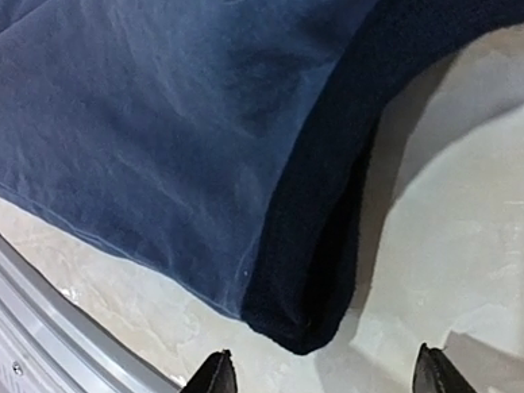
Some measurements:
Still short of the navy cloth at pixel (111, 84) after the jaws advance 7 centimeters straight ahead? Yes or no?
yes
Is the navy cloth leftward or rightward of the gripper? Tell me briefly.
Left, as far as I can tell.
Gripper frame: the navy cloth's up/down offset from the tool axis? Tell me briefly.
3.7 centimeters up in the wrist view.
